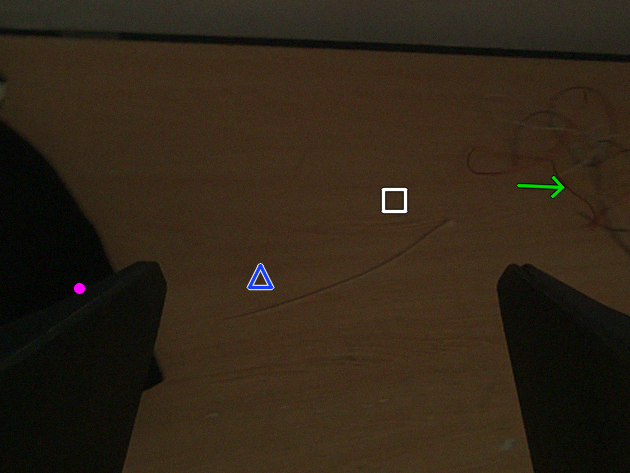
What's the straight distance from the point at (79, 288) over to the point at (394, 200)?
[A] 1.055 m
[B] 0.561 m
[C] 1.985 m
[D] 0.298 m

D

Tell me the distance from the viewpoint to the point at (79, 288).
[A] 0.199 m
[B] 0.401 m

B

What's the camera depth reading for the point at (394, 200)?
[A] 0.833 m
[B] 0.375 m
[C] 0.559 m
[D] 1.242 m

C

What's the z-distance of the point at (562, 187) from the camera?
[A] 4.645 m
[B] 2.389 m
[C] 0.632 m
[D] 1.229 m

C

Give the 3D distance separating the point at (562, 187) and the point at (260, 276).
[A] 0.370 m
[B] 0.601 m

A

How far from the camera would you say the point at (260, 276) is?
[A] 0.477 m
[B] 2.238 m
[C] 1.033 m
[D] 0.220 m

A

